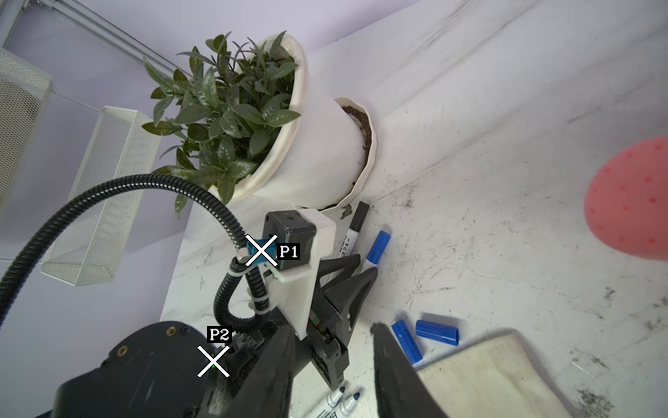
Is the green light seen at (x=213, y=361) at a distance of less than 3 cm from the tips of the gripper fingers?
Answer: no
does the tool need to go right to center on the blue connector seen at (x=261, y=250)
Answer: no
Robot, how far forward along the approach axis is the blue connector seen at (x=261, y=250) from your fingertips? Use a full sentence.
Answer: Measured along the approach axis, the fingertips are short of the blue connector seen at (x=261, y=250) by 5.8 cm.
